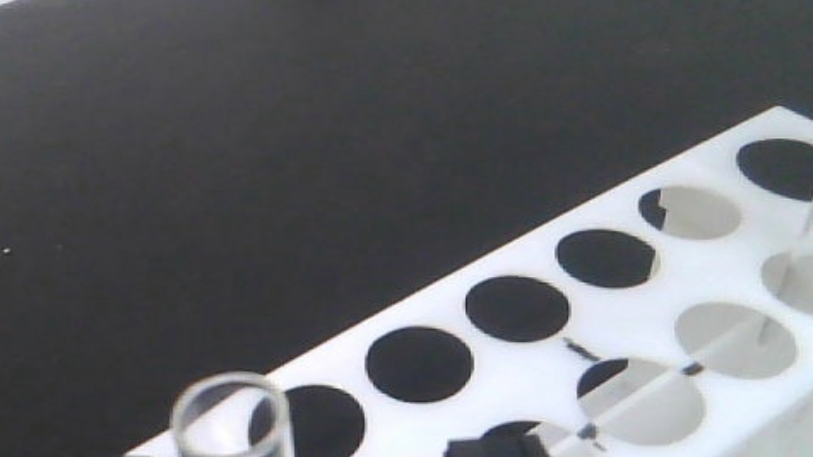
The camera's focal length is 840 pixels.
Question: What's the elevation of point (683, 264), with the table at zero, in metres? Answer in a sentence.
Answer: Relative to the table, the height of point (683, 264) is 0.097 m.

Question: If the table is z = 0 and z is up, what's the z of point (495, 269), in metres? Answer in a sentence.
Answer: Measured up from the table, point (495, 269) is at 0.098 m.

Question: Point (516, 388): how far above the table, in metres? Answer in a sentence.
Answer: Measured up from the table, point (516, 388) is at 0.098 m.

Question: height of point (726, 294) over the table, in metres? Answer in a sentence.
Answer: Point (726, 294) is 0.097 m above the table.

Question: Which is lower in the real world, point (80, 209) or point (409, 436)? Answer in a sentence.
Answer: The one that's lower is point (80, 209).

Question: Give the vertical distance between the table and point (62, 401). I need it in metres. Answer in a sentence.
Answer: Measured up from the table, point (62, 401) is at 0.000 m.

